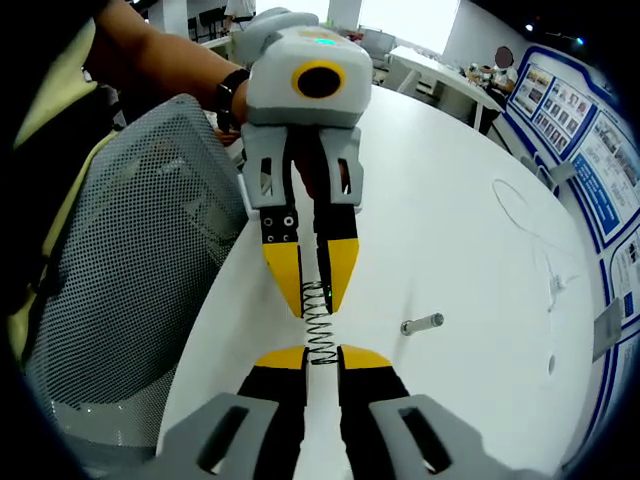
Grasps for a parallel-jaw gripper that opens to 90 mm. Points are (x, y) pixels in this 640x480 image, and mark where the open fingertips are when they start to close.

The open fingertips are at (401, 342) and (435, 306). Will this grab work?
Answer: Yes

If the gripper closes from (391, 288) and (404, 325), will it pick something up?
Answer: No

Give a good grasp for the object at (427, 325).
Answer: [[412, 307], [427, 341]]

